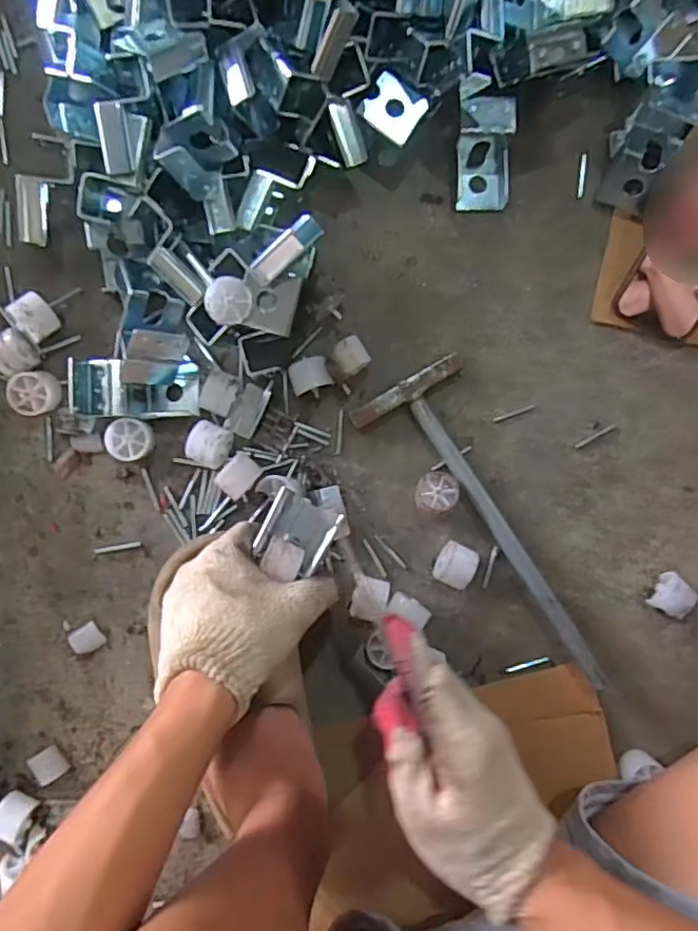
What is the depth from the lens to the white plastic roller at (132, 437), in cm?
51.2
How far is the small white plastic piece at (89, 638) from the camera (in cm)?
52.1
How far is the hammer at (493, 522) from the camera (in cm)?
52.0
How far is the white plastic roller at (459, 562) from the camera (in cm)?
51.8
